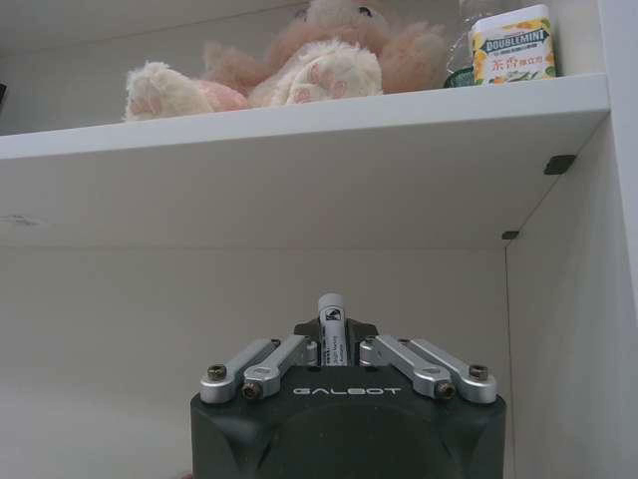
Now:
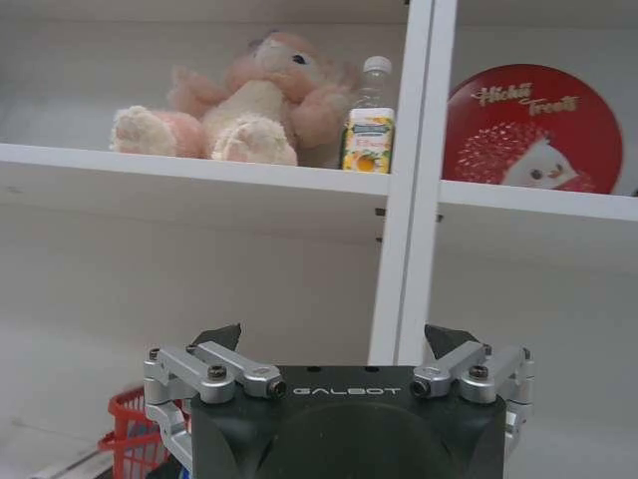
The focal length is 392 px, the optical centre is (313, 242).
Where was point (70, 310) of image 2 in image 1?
[98, 369]
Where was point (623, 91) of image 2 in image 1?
out of view
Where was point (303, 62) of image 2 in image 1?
[369, 14]
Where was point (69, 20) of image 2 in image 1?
[93, 40]
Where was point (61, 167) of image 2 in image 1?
[52, 156]
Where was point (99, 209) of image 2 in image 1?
[126, 237]
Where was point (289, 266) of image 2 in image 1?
[374, 288]
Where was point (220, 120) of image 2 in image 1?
[271, 90]
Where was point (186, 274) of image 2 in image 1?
[238, 311]
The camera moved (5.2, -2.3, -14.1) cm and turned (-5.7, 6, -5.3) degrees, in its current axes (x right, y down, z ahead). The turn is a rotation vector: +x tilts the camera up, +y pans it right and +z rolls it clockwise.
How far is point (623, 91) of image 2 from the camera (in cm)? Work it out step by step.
In image 1: out of view, so can't triangulate
Depth by eye ≈ 52.3 cm
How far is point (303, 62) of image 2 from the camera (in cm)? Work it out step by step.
In image 1: (369, 14)
Lens distortion: small
With the camera's turn undone = (369, 14) rotated by (5.7, -6, 5.3) degrees = (354, -33)
Disparity in y = -33 - 62 = -95 px
Pixels from centre = -33 - 242 = -275 px
Depth = (focal length × move down - pixels from centre × move ahead) / disparity = (392 × (-2.3) - (-275) × (-14.1)) / (-95) = (-901.6 - 3877.5) / (-95) = -4779.1 / (-95) = 50.3 cm
